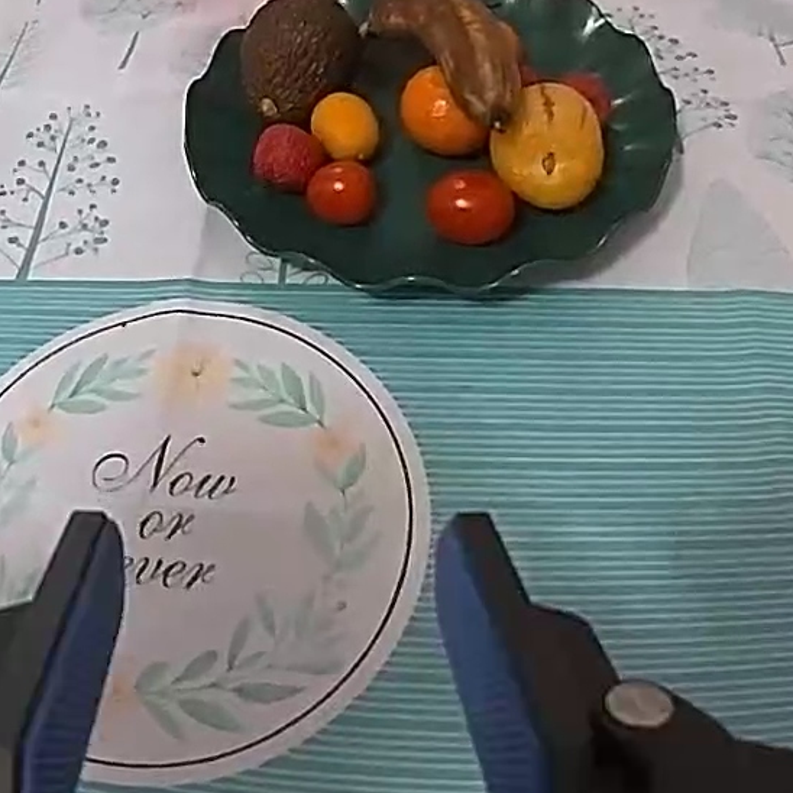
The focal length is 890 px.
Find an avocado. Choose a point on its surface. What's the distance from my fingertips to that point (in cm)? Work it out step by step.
Where the fingertips would meet: pixel (286, 547), depth ≈ 12.9 cm
Avocado: pixel (298, 55), depth ≈ 41.4 cm
Forward = object depth - fingertip depth = 41.4 - 12.9 = 28.5 cm
Right of the fingertips ≈ 0.9 cm
Down from the fingertips ≈ -15.6 cm
Total distance = sqrt(forward^2 + right^2 + down^2) = sqrt(28.5^2 + 0.9^2 + (-15.6)^2) = 32.5 cm
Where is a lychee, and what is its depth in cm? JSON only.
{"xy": [284, 157], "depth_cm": 40.2}
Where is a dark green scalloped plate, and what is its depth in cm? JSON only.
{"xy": [638, 178], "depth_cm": 37.1}
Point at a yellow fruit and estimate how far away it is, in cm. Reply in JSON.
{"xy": [547, 145], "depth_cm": 36.1}
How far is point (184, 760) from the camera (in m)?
0.271
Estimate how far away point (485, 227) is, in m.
0.369
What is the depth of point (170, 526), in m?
0.327
